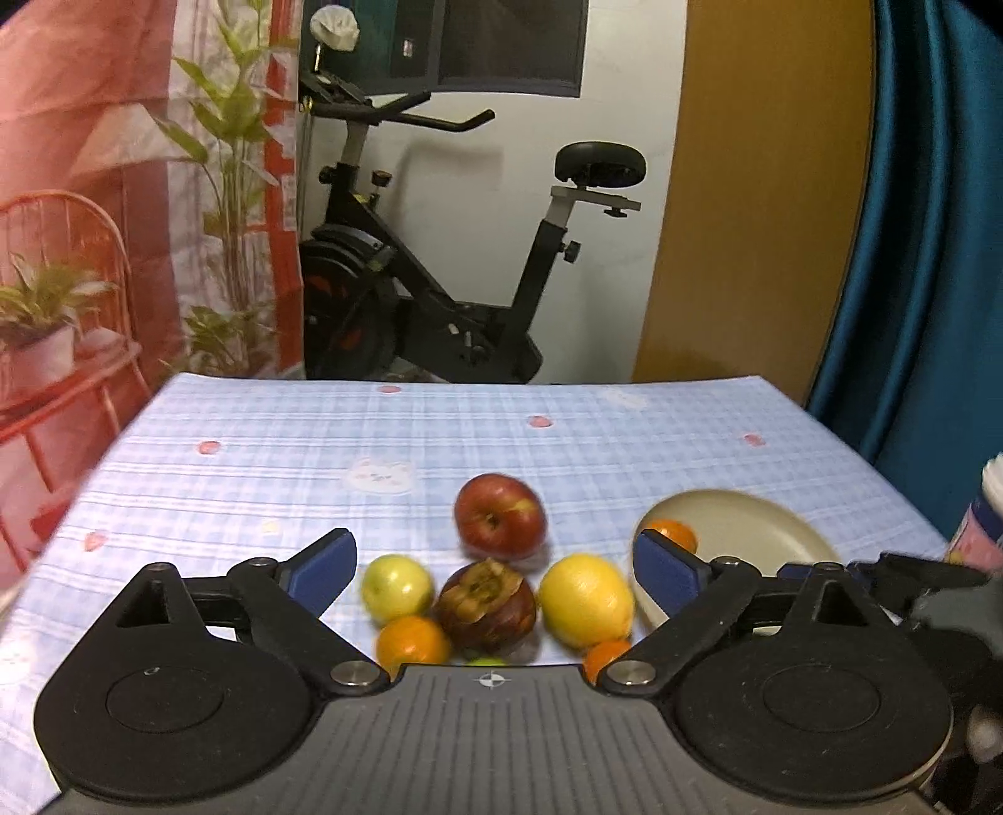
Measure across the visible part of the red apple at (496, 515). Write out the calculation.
Physical size ≈ 5.9 cm
Edge pixels: (453, 508), (546, 525)
Size in the image = √((546 - 453)² + (525 - 508)²) = 95 px
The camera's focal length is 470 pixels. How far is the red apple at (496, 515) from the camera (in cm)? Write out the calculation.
Depth = focal length × physical size / size in the image = 470 × 5.9 / 95 = 29.2 cm
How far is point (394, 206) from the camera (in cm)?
132.2
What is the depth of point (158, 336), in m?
0.683
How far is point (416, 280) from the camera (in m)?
1.107
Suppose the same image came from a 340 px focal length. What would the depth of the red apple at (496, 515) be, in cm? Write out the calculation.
Depth = focal length × physical size / size in the image = 340 × 5.9 / 95 = 21.1 cm
